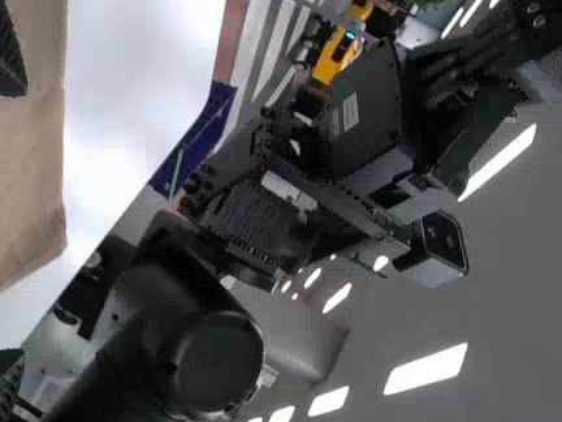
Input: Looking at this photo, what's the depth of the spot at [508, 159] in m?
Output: 5.41
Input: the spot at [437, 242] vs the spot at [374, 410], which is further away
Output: spot at [374, 410]
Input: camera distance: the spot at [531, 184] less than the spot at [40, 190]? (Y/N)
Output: N.
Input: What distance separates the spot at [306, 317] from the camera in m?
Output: 7.27
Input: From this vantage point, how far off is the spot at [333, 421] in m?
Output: 5.53
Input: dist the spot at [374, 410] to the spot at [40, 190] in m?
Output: 4.81
